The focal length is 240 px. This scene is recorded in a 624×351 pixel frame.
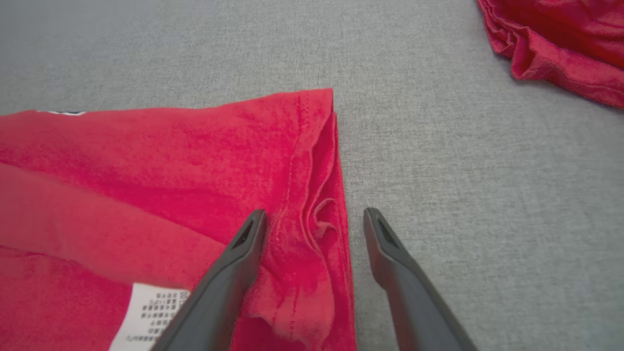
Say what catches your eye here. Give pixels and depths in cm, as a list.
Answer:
- white care label (146, 316): 8.7 cm

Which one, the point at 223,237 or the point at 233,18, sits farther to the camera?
the point at 233,18

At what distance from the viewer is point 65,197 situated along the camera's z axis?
102mm

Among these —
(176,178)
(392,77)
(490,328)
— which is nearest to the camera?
(490,328)

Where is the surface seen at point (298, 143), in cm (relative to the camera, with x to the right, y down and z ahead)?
(-0.6, -1.4, 11.2)

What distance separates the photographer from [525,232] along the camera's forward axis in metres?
0.102

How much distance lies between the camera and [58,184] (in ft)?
0.349

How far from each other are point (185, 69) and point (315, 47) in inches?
3.49

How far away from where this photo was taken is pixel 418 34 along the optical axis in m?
0.164

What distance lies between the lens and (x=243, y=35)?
0.173 m

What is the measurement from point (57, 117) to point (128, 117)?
0.043m

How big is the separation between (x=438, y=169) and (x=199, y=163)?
0.378 feet

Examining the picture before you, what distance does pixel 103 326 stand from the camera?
8.7 centimetres

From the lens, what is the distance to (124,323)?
0.282ft

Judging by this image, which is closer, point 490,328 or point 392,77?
point 490,328

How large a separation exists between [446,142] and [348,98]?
5.8 cm

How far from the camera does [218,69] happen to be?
0.508 feet

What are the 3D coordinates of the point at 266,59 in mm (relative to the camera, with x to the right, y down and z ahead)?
(-30, -75, 157)
